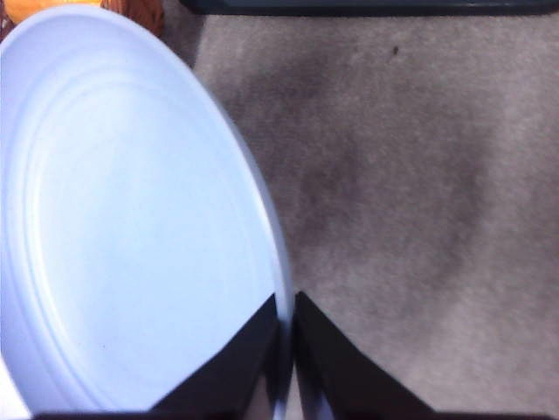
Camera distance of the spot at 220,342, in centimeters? 14.8
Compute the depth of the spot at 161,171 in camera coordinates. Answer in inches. 6.1
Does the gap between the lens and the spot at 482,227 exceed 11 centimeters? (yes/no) Yes
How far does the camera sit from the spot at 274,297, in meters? 0.117
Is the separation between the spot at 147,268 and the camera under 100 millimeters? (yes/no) No
